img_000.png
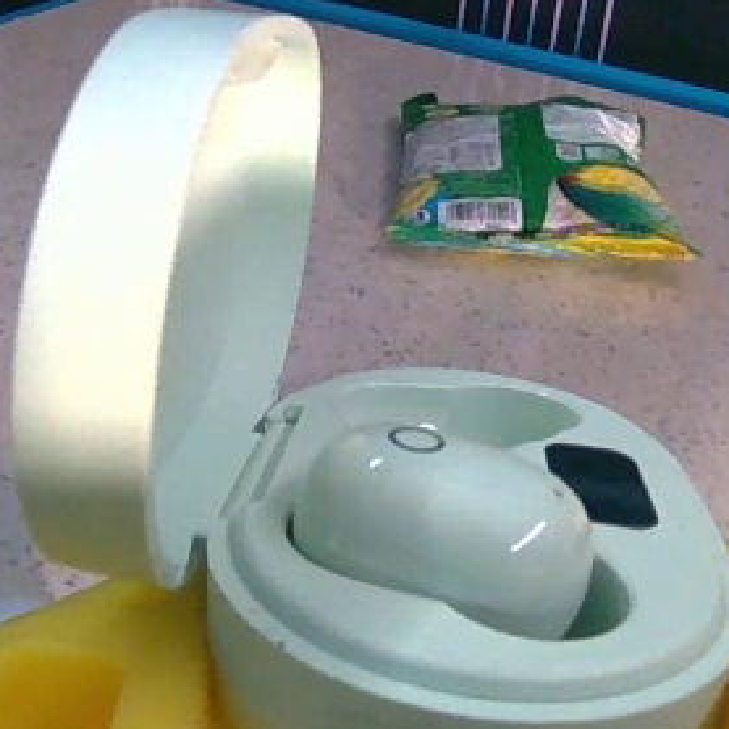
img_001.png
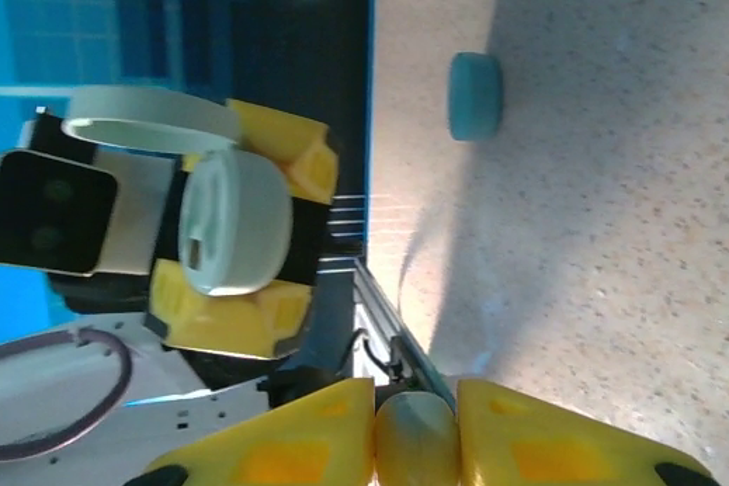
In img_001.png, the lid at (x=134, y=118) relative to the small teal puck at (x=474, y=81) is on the left.
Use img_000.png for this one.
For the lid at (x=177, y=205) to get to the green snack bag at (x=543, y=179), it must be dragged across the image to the right.
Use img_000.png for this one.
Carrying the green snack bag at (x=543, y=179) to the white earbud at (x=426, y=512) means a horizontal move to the left in the frame.
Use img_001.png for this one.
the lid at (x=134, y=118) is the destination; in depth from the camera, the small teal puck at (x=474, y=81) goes closer
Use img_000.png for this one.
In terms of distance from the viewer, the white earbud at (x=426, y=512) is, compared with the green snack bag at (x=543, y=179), closer.
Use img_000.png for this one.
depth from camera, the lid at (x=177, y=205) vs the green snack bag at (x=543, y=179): closer
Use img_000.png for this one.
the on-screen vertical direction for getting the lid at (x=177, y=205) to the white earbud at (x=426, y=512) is down
